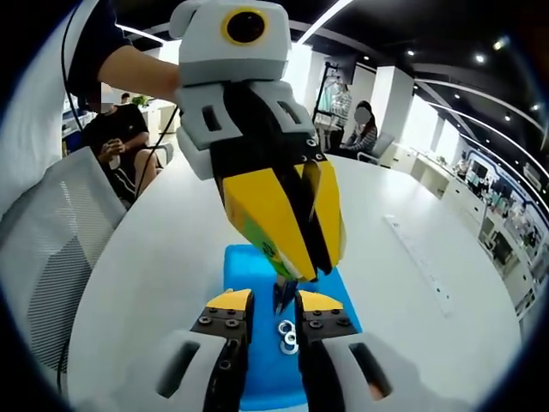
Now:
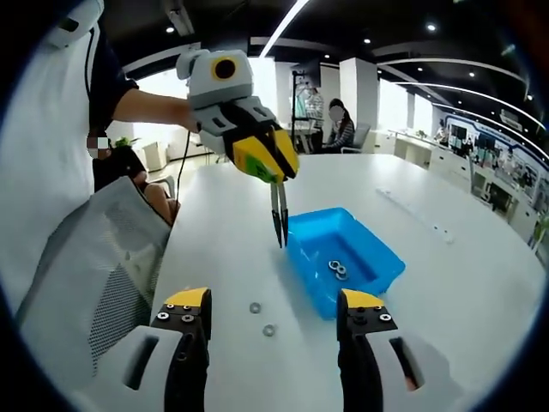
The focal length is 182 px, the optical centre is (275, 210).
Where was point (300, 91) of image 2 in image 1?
[329, 84]
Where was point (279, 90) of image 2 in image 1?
[309, 82]
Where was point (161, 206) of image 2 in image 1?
[147, 175]
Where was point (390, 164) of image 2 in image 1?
[405, 187]
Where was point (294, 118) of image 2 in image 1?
[316, 110]
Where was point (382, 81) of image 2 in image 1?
[416, 97]
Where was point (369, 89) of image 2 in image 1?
[401, 102]
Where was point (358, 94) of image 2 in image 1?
[388, 103]
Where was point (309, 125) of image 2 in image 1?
[330, 121]
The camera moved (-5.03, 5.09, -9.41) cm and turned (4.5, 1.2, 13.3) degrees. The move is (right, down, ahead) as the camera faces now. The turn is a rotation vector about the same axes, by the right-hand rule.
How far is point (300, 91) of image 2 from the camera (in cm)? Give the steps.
Same point in image 1: (329, 84)
Lens distortion: too large to triangulate
Depth ≈ 171.7 cm
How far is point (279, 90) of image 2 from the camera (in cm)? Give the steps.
Same point in image 1: (309, 82)
Lens distortion: too large to triangulate
Depth ≈ 357.5 cm
